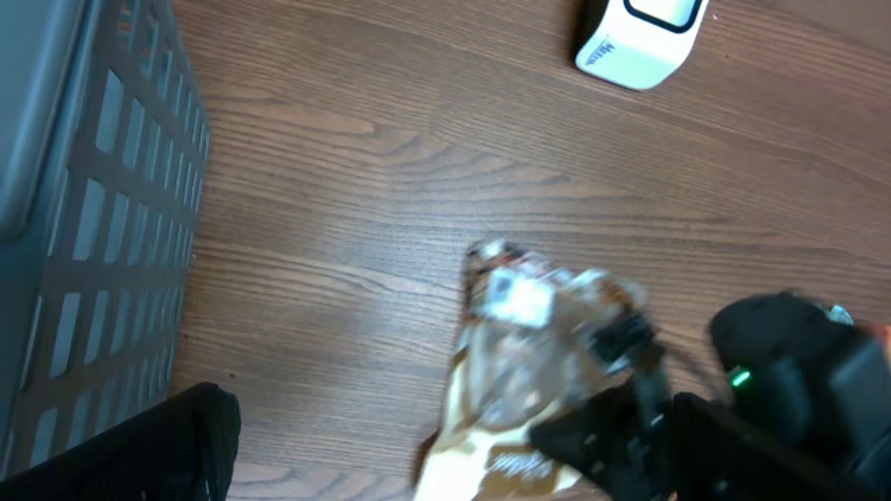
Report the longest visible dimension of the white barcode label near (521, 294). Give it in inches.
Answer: 2.4 inches
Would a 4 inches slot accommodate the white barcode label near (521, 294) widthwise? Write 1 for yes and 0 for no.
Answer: 1
